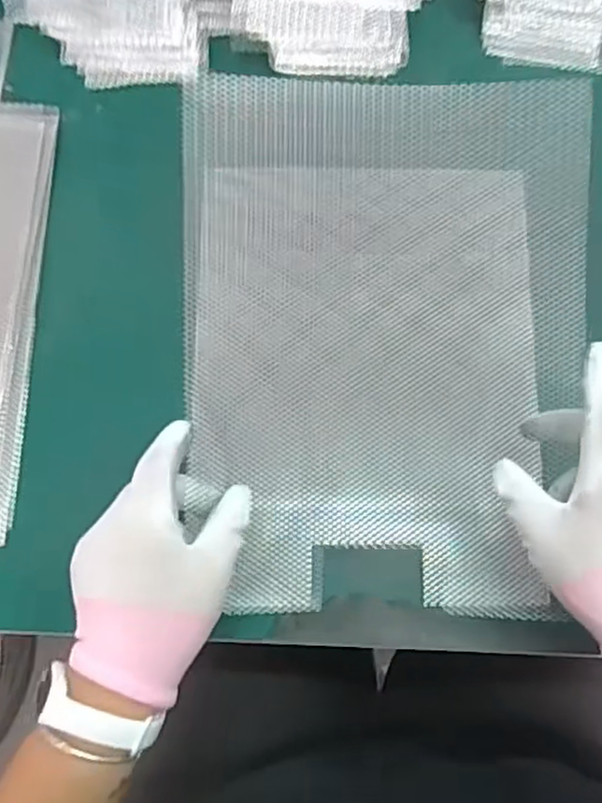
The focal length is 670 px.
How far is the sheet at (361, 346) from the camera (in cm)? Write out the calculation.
Edge pixels: (432, 85), (436, 610)
Actual size ≈ 33.7 cm
Size in pixels = √((436 − 432)² + (610 − 85)²) = 525 px
Distance = focal length × actual size / size in pixels = 670 × 33.7 / 525 = 43.0 cm
